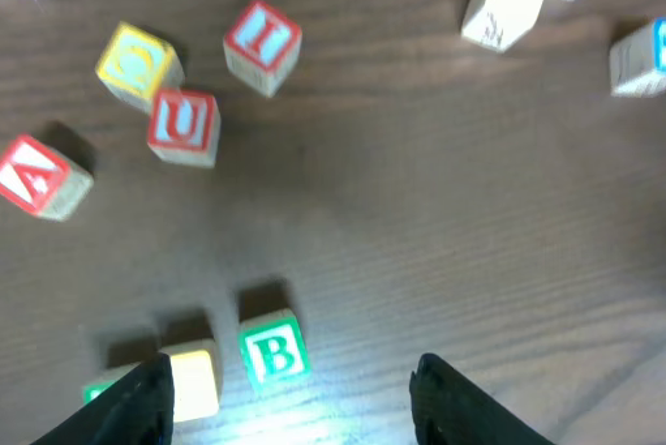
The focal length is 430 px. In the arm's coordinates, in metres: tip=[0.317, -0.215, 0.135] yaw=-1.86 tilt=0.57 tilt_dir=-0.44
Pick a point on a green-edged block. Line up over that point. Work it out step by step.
Green-edged block: pixel (274, 351)
Going straight down, the gripper lands at: (265, 321)
Error right in the picture: about 0.005 m
Error up in the picture: about -0.014 m
Picture right, in the arm's axes = (cos(yaw), sin(yaw)) = (cos(-1.86), sin(-1.86)) = (-0.285, -0.958)
Picture up, in the arm's axes = (-sin(yaw), cos(yaw)) = (0.958, -0.285)
Move = error right * picture right + error up * picture up = 0.005 * (-0.285, -0.958) + (-0.014) * (0.958, -0.285) = (-0.015, -0.001) m
Target = tip + move = (0.317, -0.215) + (-0.015, -0.001) = (0.302, -0.216) m
Length of the move = sqrt((-0.015)^2 + (-0.001)^2) = 0.015 m
Lined up before the move (within 0.02 m)? 0.015 < 0.02, so yes
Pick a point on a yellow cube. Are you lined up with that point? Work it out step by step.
Yellow cube: pixel (140, 67)
Going straight down, the gripper lands at: (265, 321)
Error right in the picture: about -0.064 m
Error up in the picture: about 0.124 m
Picture right, in the arm's axes = (cos(yaw), sin(yaw)) = (cos(-1.86), sin(-1.86)) = (-0.285, -0.958)
Picture up, in the arm's axes = (-sin(yaw), cos(yaw)) = (0.958, -0.285)
Move = error right * picture right + error up * picture up = -0.064 * (-0.285, -0.958) + 0.124 * (0.958, -0.285) = (0.137, 0.026) m
Target = tip + move = (0.317, -0.215) + (0.137, 0.026) = (0.454, -0.189) m
Length of the move = sqrt(0.137^2 + 0.026^2) = 0.139 m
Lined up (within 0.02 m)? 0.139 >= 0.02, so no
